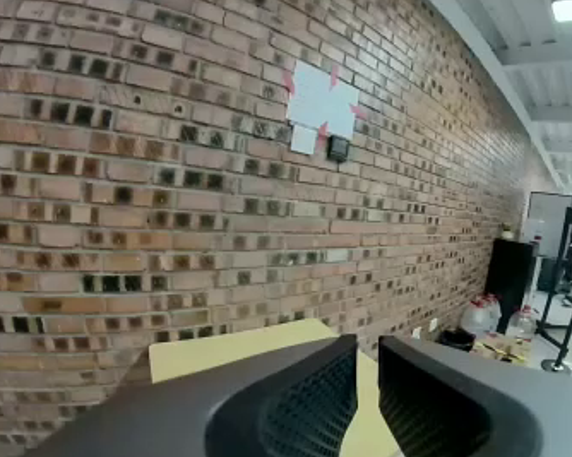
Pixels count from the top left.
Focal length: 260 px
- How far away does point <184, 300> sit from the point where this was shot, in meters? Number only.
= 0.799
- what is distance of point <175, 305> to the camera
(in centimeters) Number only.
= 78.8
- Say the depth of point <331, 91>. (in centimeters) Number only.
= 88.2
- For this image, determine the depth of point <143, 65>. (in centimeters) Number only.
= 61.4
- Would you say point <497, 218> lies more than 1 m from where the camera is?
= Yes.
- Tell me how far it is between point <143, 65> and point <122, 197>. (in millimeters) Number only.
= 346
